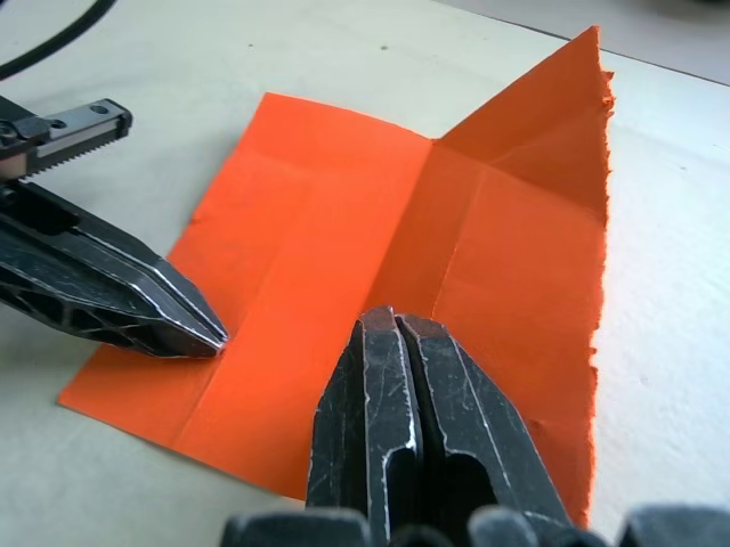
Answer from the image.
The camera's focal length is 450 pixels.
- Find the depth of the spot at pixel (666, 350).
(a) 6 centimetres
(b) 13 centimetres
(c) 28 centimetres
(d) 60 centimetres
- (b) 13 centimetres
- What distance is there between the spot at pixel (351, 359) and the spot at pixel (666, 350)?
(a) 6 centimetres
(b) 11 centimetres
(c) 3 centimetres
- (b) 11 centimetres
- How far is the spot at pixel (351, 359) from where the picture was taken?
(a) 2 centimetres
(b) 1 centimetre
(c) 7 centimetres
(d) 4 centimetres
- (c) 7 centimetres
